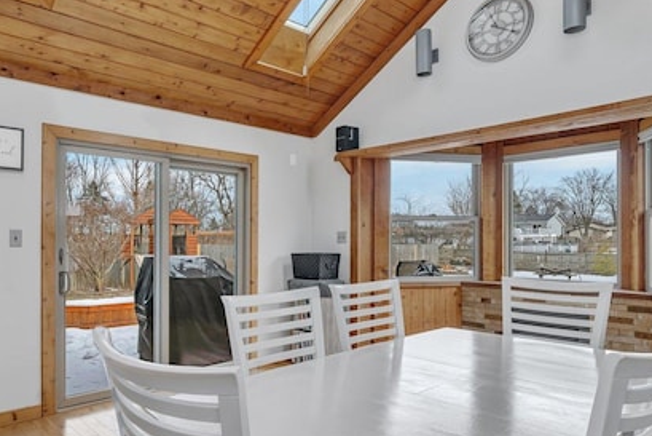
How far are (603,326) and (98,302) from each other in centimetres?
332

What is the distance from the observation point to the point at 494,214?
489 cm

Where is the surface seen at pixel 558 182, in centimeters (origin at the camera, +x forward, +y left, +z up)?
(473, -213, 31)

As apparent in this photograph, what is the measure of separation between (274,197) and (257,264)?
713mm

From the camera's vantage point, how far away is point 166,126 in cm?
398

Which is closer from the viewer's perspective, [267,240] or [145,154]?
[145,154]

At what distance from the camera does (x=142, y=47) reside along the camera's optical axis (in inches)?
136

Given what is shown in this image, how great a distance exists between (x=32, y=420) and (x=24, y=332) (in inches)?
23.7

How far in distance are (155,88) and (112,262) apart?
1441mm

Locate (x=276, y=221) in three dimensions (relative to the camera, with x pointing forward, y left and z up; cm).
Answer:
(484, 52, -4)

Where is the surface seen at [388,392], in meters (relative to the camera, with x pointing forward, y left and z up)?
(1.62, -0.20, -0.59)

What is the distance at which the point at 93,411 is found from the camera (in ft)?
10.7

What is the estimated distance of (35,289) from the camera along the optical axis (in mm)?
3142

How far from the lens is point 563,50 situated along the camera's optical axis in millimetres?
3639

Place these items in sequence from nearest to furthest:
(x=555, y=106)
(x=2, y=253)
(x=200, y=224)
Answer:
(x=2, y=253) → (x=555, y=106) → (x=200, y=224)

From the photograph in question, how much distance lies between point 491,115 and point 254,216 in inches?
87.5

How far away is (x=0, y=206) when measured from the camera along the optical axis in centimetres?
301

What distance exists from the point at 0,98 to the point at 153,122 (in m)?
1.13

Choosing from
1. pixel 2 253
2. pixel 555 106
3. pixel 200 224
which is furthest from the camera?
pixel 200 224

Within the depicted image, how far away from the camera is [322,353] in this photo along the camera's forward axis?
2.24 meters

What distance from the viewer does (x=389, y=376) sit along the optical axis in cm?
180

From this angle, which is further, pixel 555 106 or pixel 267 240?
pixel 267 240

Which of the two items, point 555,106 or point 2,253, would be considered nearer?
point 2,253
